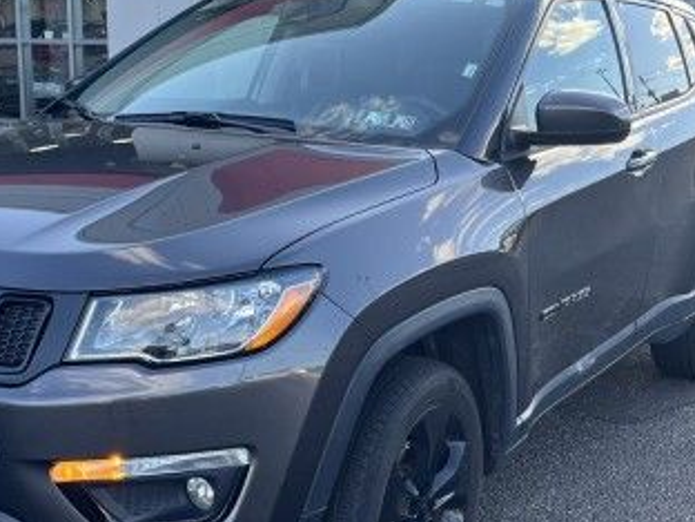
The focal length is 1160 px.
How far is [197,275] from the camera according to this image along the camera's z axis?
7.90ft

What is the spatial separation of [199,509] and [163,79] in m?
2.03

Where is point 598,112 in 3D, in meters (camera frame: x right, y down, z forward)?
(0.70, -0.41, 3.30)

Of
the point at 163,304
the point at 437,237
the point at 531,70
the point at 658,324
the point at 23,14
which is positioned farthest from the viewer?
the point at 23,14

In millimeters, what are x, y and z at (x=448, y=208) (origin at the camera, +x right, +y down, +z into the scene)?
(261, -135, 3032)

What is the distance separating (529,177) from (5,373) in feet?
5.63

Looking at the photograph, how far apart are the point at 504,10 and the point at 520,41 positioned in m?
0.19

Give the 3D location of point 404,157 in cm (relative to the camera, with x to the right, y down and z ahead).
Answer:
(15, -28, 312)

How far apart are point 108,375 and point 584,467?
258 centimetres

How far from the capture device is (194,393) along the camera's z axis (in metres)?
2.35

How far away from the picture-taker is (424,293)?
2864 mm

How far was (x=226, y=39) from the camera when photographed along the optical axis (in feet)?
13.6

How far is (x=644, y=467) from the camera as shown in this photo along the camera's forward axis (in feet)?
14.6

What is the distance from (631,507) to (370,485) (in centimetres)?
168

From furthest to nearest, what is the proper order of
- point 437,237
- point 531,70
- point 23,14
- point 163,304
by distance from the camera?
1. point 23,14
2. point 531,70
3. point 437,237
4. point 163,304

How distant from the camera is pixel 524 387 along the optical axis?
3.48 meters

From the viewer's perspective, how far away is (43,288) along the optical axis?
7.76 feet

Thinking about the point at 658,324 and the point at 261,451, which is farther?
the point at 658,324

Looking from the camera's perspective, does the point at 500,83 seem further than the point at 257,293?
Yes

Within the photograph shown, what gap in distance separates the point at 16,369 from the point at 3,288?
0.57 ft

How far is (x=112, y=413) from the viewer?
2313 millimetres

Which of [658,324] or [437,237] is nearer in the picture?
[437,237]

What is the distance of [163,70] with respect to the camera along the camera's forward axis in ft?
13.5
